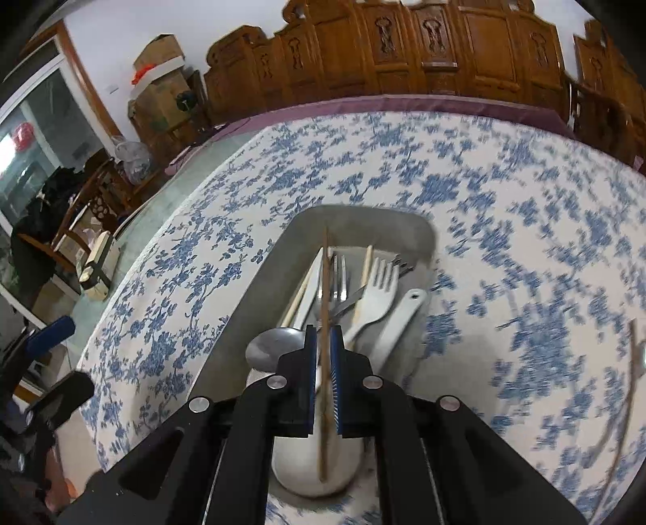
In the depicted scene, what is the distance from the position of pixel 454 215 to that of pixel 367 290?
0.13m

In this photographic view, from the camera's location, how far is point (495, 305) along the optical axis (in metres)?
0.16

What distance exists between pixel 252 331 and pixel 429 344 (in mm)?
137

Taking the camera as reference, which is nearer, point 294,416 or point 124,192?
point 294,416

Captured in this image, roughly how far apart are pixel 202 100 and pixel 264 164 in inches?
61.59

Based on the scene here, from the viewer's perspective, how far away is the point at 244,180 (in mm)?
425

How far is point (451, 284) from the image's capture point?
0.19 metres

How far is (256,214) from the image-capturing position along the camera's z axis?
1.099ft

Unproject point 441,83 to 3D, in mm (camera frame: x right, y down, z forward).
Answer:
(503, -790, 724)

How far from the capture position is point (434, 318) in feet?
0.58

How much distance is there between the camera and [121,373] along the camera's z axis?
236 mm

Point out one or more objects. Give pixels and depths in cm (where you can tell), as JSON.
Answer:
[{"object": "brown chopstick", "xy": [324, 306]}, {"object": "spoon", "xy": [630, 387]}, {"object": "metal tray", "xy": [258, 282], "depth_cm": 18.8}]

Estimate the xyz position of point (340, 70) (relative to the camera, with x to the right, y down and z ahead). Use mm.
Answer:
(88, -965, 896)

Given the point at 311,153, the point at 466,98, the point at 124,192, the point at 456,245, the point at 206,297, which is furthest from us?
the point at 124,192

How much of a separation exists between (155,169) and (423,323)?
184.4 centimetres

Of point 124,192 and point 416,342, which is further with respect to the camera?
point 124,192

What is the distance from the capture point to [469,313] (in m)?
0.17

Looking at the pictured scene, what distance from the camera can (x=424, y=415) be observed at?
0.07 m
